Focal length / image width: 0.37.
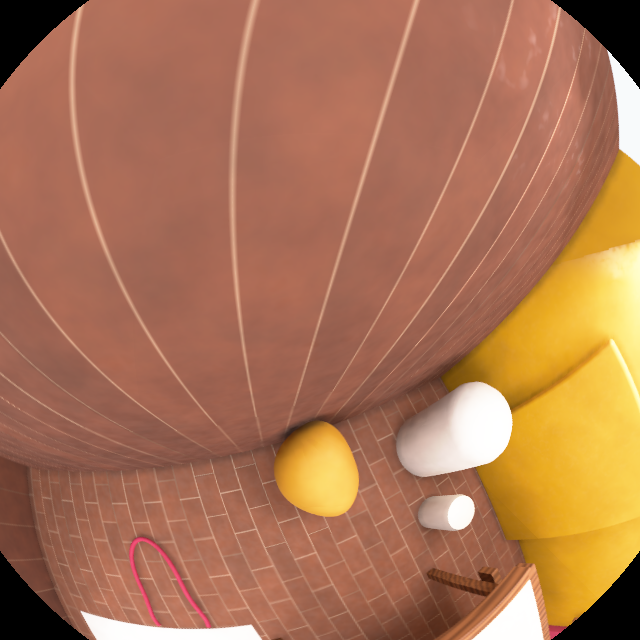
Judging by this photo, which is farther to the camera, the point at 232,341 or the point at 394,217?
the point at 232,341

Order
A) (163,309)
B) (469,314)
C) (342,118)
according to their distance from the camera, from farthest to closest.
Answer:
(469,314) → (163,309) → (342,118)

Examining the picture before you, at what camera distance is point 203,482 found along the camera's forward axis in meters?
0.954

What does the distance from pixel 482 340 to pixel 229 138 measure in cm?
160.1

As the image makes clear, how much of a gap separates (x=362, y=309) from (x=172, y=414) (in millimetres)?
469

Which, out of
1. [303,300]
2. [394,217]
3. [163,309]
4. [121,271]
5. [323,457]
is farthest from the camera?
[323,457]

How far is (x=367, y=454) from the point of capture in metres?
1.232

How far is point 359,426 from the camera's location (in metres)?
1.339

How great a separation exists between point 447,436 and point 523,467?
74.1cm

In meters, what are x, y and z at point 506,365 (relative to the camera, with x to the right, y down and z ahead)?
(1.132, 0.276, 1.116)

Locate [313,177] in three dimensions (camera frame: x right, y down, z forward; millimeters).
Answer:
(-6, -122, 179)

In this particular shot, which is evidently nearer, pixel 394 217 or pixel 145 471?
pixel 394 217

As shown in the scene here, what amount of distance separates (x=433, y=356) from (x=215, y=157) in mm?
990

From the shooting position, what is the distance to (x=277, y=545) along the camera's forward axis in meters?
0.817

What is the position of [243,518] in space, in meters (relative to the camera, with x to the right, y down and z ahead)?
(-0.395, 1.025, 0.881)

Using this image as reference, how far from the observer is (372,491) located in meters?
1.089

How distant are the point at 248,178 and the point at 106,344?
0.870ft

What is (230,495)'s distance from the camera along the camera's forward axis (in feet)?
3.109

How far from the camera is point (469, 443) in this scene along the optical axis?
78.0 cm

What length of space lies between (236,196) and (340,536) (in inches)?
57.71

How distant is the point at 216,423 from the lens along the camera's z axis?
57.8cm

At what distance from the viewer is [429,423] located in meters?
1.034

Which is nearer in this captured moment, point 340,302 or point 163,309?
point 163,309
